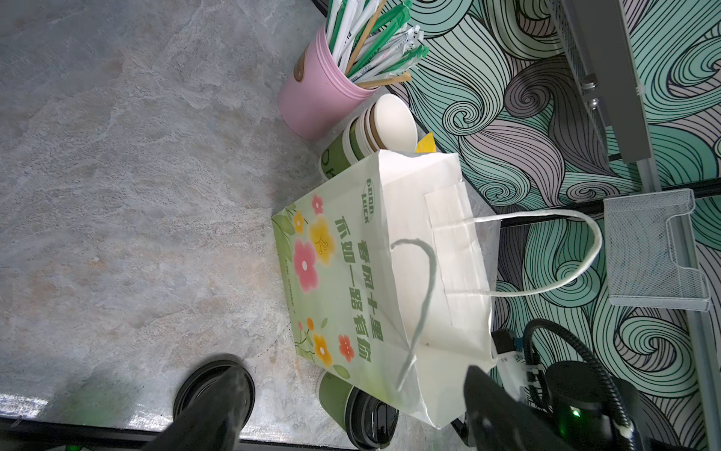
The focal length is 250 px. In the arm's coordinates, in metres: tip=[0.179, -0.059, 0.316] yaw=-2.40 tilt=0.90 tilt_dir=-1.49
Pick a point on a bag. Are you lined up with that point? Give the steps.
Bag: pixel (369, 296)
Spot straight below the gripper: (213, 309)
Offset right in the picture: about 0.088 m
Offset up in the picture: about 0.021 m
Picture right, in the arm's axes = (cos(yaw), sin(yaw)) = (cos(-2.40), sin(-2.40)) = (-0.737, -0.675)
Picture up, in the arm's axes = (-sin(yaw), cos(yaw)) = (0.675, -0.737)
Move = offset right * picture right + offset up * picture up = 0.088 * (-0.737, -0.675) + 0.021 * (0.675, -0.737) = (-0.051, -0.075) m
Target = tip + move = (0.179, -0.059) + (-0.051, -0.075) = (0.128, -0.134) m
Length of the move = sqrt((-0.051)^2 + (-0.075)^2) = 0.091 m
Lined up (within 0.02 m)? 0.091 >= 0.02, so no
